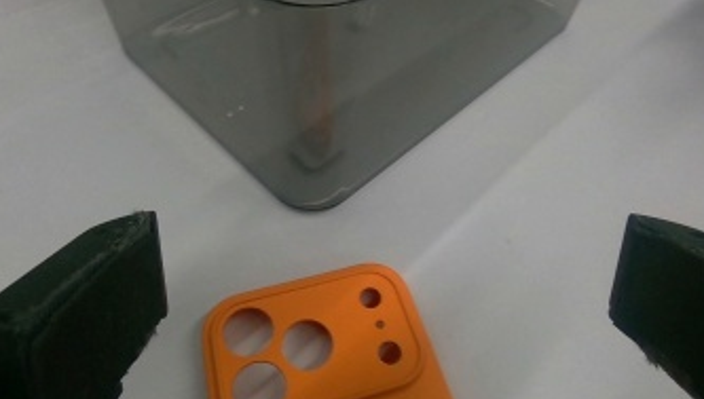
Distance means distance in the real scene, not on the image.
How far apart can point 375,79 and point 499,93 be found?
0.122 meters

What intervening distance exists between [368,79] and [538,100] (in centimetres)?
13.7

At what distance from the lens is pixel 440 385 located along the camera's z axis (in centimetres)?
14.9

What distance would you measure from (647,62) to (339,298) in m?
0.243

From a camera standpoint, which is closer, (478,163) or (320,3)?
(478,163)

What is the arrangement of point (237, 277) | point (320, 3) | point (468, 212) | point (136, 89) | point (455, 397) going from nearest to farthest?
point (455, 397)
point (237, 277)
point (468, 212)
point (136, 89)
point (320, 3)

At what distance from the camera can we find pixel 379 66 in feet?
0.490

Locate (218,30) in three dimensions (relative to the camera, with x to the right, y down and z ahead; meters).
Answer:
(-0.042, -0.054, 0.145)

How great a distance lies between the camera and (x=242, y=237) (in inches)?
7.48

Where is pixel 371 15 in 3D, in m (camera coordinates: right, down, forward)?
(0.005, -0.051, 0.126)

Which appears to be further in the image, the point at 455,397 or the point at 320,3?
the point at 320,3

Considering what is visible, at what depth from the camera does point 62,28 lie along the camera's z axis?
0.848 feet

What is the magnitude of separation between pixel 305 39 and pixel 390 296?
92mm

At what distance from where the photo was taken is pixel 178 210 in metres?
0.195

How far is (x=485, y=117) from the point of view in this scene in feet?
0.781

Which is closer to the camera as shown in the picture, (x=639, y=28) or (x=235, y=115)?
(x=235, y=115)

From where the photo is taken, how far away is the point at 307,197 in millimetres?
194

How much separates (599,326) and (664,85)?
0.542 ft

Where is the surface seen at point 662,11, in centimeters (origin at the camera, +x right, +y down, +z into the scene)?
(20.7, -12.6, 30.6)

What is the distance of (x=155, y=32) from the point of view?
0.190 metres

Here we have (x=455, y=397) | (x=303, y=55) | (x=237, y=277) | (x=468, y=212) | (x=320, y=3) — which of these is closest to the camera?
(x=303, y=55)

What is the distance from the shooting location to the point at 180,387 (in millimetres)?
156

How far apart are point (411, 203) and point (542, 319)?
70 mm
